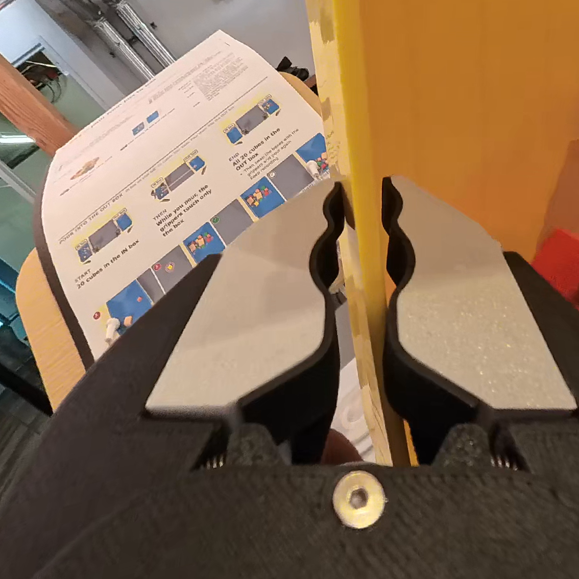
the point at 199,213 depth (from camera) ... 389 millimetres.
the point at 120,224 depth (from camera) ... 419 millimetres.
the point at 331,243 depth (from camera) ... 100 millimetres.
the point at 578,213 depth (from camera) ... 173 millimetres.
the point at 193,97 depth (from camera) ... 439 millimetres.
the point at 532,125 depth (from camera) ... 162 millimetres.
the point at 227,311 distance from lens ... 84 millimetres.
